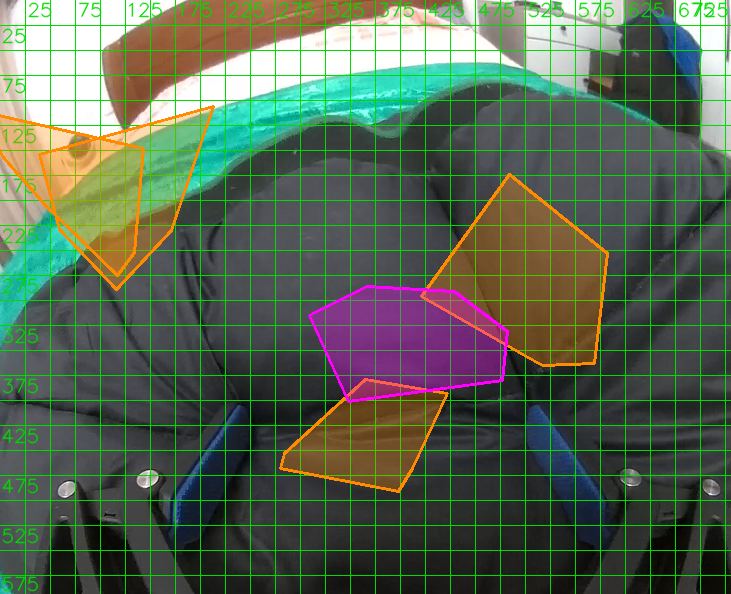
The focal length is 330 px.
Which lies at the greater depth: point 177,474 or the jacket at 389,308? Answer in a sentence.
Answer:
Given point 177,474 and the jacket at 389,308, the farther one from the lens is the jacket at 389,308.
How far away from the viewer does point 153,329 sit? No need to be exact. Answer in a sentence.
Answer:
The distance between the camera and point 153,329 comes out to 118 millimetres.
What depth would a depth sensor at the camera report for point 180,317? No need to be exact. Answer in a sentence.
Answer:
The camera sees point 180,317 at a depth of 122 millimetres.
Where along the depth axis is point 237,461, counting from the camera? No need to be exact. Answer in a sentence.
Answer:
Measured from the camera, point 237,461 is 93 millimetres away.
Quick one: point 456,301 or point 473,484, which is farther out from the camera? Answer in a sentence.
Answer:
Between point 473,484 and point 456,301, the more distant from the lens is point 456,301.
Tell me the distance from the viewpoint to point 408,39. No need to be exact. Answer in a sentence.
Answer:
In camera coordinates, point 408,39 has a depth of 1097 millimetres.
